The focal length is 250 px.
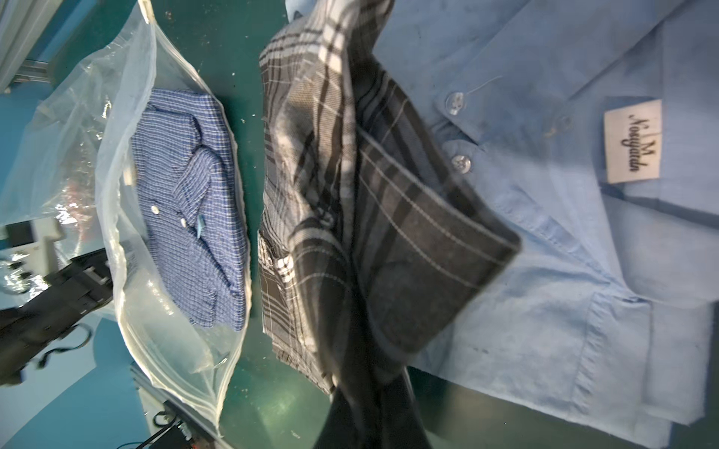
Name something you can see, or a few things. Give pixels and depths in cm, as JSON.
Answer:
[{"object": "light blue shirt", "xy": [564, 233], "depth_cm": 14.0}]

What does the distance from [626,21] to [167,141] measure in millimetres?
431

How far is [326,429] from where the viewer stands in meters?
0.059

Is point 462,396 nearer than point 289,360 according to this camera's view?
Yes

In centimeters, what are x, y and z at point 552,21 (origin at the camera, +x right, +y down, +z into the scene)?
(10.0, -9.4, 12.7)

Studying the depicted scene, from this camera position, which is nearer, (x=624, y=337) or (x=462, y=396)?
(x=624, y=337)

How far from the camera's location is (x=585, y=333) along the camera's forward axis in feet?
0.483

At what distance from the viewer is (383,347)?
7.6 centimetres

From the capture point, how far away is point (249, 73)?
0.249m

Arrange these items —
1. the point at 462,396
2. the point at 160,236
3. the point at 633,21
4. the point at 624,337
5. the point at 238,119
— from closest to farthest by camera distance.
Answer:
1. the point at 633,21
2. the point at 624,337
3. the point at 462,396
4. the point at 238,119
5. the point at 160,236

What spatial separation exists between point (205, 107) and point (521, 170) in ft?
1.013

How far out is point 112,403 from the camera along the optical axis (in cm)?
68.4

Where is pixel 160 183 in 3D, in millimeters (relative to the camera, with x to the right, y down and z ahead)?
(-286, -49, 367)

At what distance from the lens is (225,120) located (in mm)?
277

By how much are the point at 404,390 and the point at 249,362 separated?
1.214ft

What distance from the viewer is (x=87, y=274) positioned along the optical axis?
1.129 ft

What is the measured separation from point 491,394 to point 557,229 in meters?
0.113

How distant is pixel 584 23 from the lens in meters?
0.122
